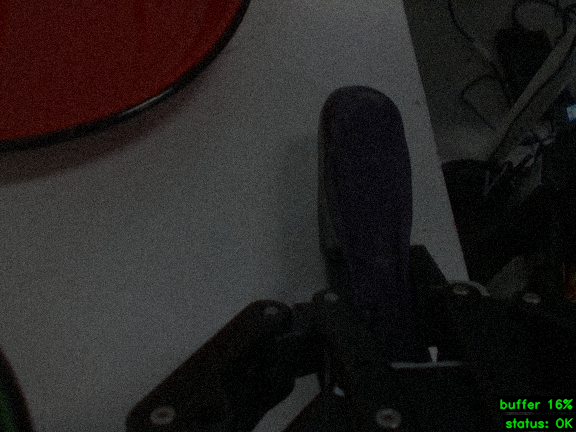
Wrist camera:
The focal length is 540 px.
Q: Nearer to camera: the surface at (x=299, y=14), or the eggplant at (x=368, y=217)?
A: The eggplant at (x=368, y=217)
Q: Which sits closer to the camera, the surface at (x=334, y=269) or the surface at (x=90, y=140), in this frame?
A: The surface at (x=334, y=269)
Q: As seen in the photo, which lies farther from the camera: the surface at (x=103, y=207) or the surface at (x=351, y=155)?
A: The surface at (x=103, y=207)
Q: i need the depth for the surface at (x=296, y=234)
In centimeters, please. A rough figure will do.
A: Roughly 26 cm
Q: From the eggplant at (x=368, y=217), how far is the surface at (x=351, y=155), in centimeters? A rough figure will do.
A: Roughly 3 cm
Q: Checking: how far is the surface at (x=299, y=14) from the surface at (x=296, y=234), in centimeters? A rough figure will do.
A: Roughly 14 cm
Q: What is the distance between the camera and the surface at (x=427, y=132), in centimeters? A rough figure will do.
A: Roughly 30 cm
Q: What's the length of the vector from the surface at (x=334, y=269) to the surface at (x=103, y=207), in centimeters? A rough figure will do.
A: Roughly 13 cm
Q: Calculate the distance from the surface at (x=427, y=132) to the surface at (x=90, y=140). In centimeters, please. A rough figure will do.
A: Roughly 18 cm
